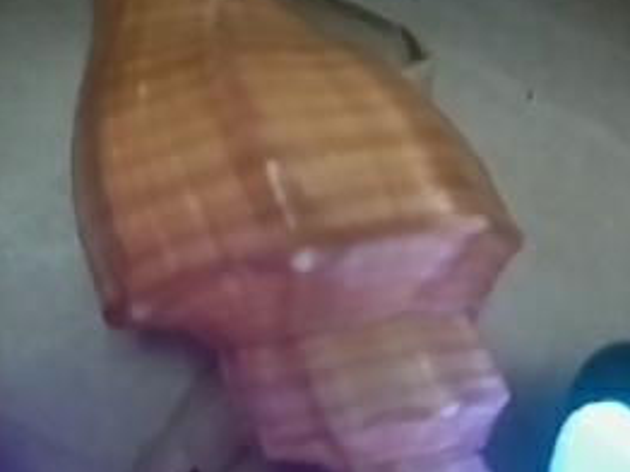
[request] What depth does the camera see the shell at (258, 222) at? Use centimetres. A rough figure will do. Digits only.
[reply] 5
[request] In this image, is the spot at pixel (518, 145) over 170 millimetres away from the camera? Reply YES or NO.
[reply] NO
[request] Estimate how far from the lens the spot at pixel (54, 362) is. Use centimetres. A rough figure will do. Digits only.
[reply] 8
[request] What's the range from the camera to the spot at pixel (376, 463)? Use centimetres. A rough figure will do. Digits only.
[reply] 6
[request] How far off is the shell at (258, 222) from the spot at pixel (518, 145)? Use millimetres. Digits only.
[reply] 43
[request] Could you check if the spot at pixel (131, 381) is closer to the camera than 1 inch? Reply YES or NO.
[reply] NO
